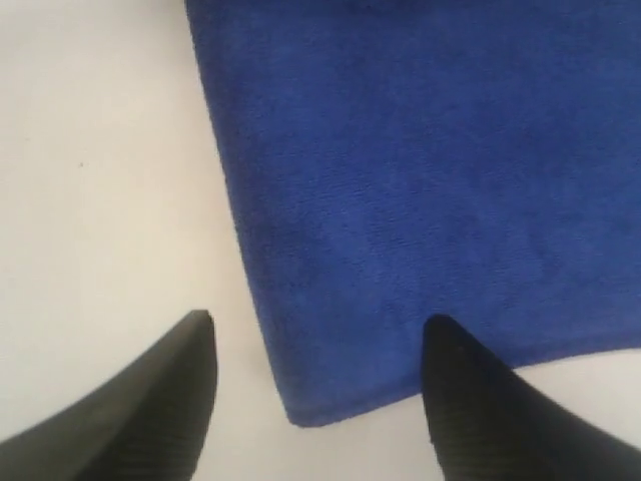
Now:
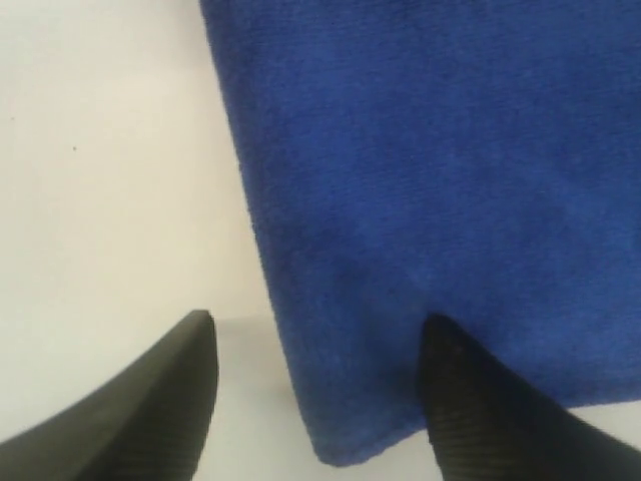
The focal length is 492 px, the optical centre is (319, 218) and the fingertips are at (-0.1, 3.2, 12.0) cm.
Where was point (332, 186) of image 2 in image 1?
[299, 197]
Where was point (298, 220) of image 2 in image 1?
[271, 223]
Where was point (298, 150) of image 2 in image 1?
[272, 168]
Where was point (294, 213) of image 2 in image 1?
[268, 217]
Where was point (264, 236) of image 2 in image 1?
[244, 235]
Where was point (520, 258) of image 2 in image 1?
[444, 254]
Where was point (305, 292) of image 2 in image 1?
[276, 280]
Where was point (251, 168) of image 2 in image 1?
[235, 181]
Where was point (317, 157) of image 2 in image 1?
[288, 174]
